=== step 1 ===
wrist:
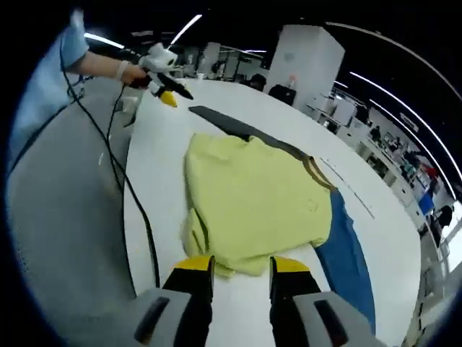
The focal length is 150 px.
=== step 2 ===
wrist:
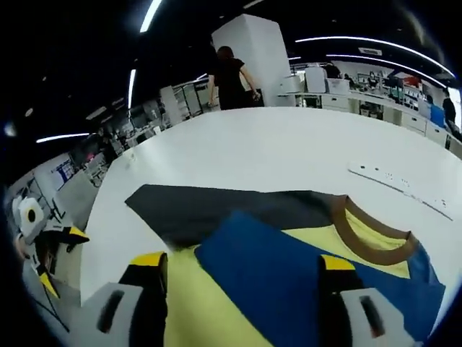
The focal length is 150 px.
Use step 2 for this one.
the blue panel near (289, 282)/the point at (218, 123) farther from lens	The point at (218, 123)
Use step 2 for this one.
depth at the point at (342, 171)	23.5 centimeters
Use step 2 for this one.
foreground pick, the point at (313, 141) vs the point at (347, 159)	The point at (347, 159)
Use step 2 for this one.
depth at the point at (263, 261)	13.9 centimeters
